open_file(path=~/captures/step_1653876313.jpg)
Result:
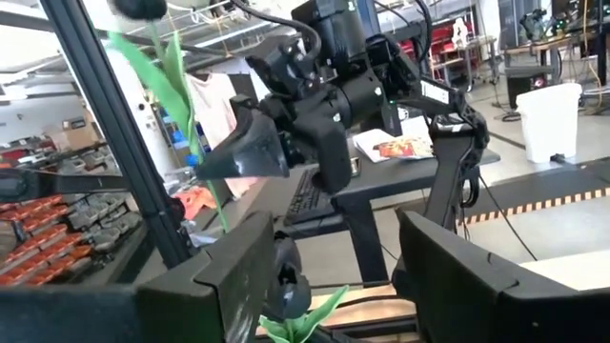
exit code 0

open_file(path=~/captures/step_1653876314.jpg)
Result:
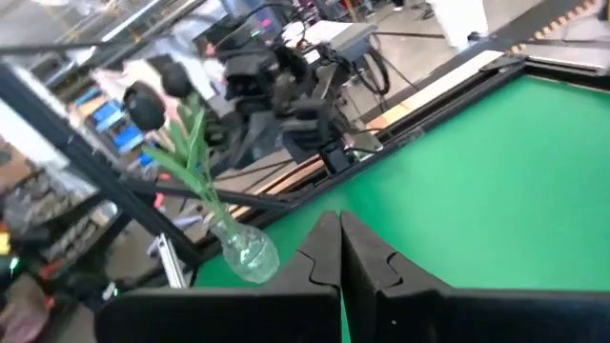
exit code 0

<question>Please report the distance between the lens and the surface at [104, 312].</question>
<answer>It's 1.4 in away.</answer>
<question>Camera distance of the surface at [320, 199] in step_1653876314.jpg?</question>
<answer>Close to 23.0 in.</answer>
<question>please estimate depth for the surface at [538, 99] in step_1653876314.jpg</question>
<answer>Estimated at 18.6 in.</answer>
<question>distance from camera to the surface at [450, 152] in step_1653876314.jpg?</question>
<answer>About 19.2 in from the camera.</answer>
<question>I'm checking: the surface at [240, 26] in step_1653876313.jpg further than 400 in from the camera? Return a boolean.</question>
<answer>false</answer>
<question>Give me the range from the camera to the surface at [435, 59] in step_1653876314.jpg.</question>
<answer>Maybe 119.3 in.</answer>
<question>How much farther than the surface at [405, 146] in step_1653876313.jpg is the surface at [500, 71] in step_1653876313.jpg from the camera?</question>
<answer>Looks like 142.3 in.</answer>
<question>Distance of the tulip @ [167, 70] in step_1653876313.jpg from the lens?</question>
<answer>Around 8.2 in.</answer>
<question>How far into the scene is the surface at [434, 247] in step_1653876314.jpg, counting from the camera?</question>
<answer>The surface at [434, 247] in step_1653876314.jpg sits about 14.6 in away.</answer>
